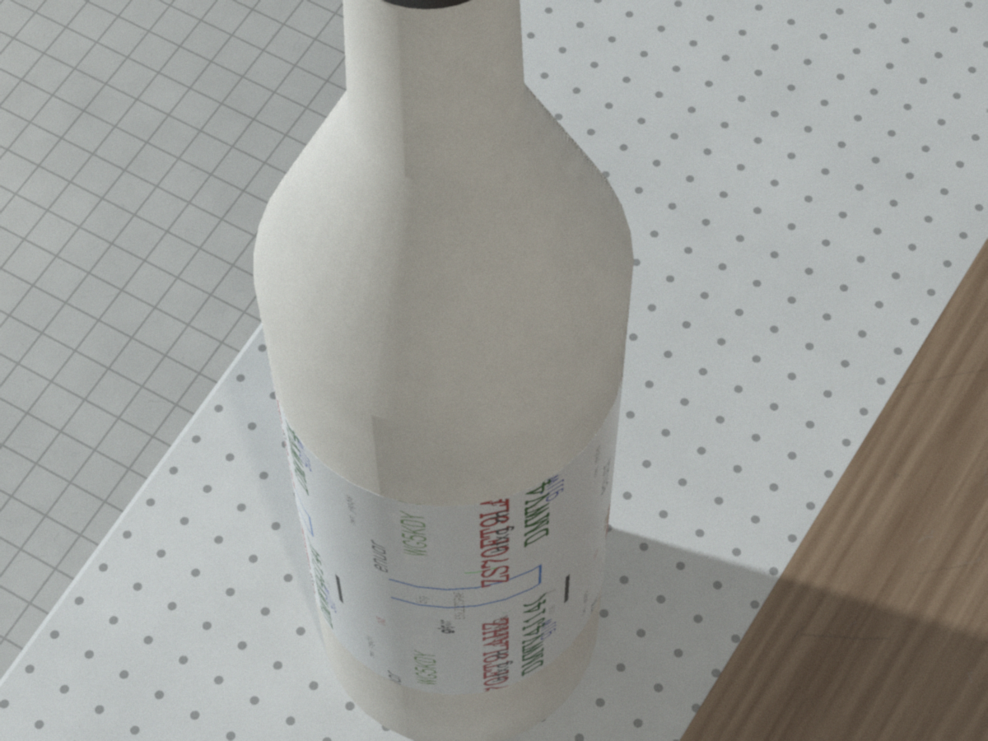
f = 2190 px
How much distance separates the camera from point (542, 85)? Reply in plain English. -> Point (542, 85) sits 685 millimetres from the camera.
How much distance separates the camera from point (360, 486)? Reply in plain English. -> Point (360, 486) sits 452 millimetres from the camera.
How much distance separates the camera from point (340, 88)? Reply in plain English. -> Point (340, 88) sits 1641 millimetres from the camera.
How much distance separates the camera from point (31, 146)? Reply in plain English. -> Point (31, 146) sits 1617 millimetres from the camera.
